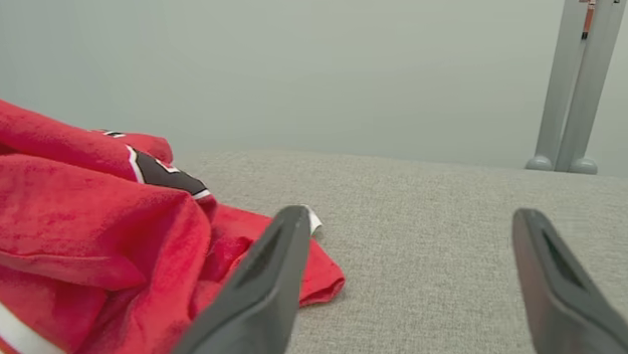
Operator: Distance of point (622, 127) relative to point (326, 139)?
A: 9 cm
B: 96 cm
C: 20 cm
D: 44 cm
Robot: D
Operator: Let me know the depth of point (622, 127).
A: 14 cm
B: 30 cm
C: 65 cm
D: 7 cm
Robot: C
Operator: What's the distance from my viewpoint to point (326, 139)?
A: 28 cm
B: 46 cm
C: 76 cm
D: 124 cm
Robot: C
